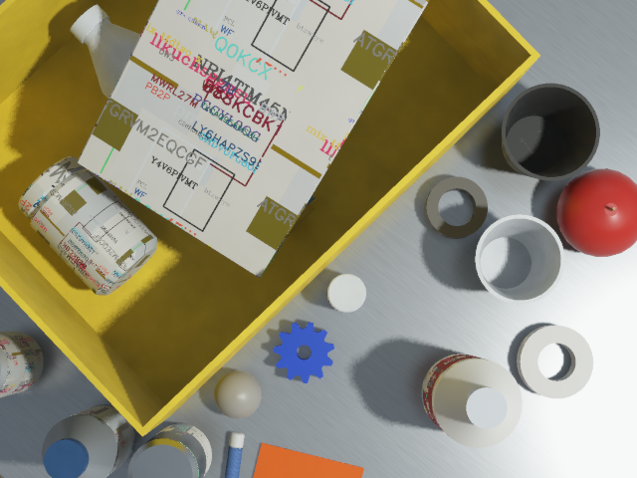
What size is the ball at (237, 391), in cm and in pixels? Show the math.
Real span ~ 3.9 cm
Opposite edges: (237, 371), (237, 418)
Span in the image = 418 - 371 = 47 px
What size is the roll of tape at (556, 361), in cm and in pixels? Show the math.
Real span ~ 6.4 cm
Opposite edges: (517, 361), (592, 361)
Span in the image = 592 - 517 = 75 px
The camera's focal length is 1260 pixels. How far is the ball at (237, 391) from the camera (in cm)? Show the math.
Distance = focal length * real span / span in the image = 1260 * 3.9 / 47 = 104.6 cm
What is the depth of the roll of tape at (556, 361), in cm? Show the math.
Distance = focal length * real span / span in the image = 1260 * 6.4 / 75 = 107.5 cm
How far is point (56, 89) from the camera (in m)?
1.091
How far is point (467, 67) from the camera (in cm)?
109.3
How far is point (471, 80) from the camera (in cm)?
109.2
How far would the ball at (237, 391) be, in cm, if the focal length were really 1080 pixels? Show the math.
Distance = focal length * real span / span in the image = 1080 * 3.9 / 47 = 89.6 cm
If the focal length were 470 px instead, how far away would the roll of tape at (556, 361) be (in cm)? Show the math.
Distance = focal length * real span / span in the image = 470 * 6.4 / 75 = 40.1 cm
